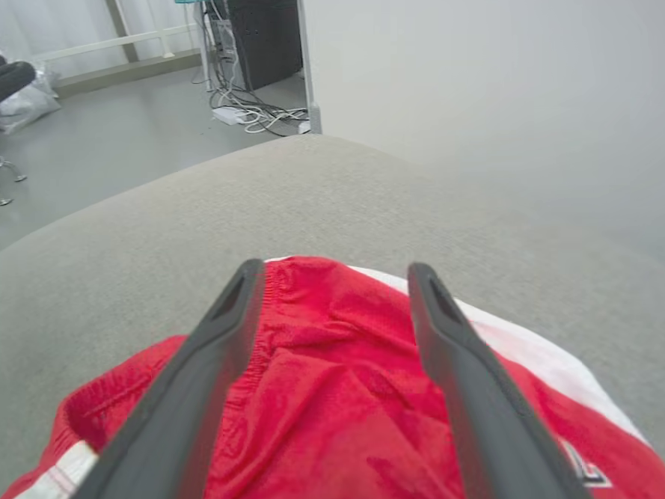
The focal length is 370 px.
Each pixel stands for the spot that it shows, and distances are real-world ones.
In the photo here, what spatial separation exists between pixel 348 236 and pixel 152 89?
262.6 cm

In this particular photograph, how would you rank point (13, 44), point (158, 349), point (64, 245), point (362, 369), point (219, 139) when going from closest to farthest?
point (362, 369) < point (158, 349) < point (64, 245) < point (219, 139) < point (13, 44)

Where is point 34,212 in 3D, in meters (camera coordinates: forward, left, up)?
(1.301, 1.068, 0.132)

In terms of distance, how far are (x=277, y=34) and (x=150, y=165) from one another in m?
1.089

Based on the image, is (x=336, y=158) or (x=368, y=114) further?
(x=368, y=114)

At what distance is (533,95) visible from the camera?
54.8 centimetres

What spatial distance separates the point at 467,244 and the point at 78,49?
303.6 centimetres

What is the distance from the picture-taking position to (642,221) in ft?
1.627

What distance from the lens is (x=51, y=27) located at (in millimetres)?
2230

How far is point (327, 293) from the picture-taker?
8.99 inches

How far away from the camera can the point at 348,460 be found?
15.8 centimetres

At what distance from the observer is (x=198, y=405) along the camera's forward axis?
2.57 inches

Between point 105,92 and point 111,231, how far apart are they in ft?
9.054

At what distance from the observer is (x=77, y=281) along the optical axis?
12.60 inches

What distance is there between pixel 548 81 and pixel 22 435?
27.25 inches

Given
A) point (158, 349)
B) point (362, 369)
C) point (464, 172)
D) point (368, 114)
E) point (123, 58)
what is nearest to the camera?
point (362, 369)

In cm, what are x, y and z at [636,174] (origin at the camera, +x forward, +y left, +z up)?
(48.0, -41.4, 10.2)

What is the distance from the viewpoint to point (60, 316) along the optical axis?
291 mm

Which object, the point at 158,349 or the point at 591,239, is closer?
the point at 158,349

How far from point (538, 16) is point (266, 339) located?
1.901ft

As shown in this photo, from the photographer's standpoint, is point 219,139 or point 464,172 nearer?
point 464,172

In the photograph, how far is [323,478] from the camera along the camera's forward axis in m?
0.158

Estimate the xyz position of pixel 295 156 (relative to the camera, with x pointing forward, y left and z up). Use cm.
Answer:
(49.7, 5.0, 12.6)
